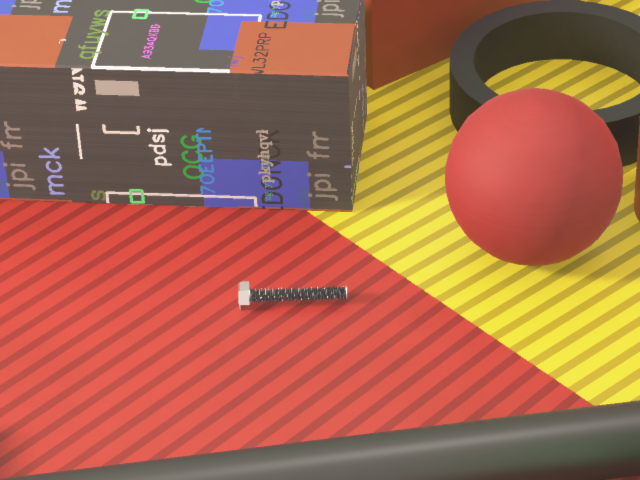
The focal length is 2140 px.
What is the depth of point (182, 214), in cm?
84.9
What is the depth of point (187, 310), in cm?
80.1
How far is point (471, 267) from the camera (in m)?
0.816
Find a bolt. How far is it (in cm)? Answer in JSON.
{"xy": [287, 294], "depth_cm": 79.8}
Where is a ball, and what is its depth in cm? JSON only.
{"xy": [534, 177], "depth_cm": 77.1}
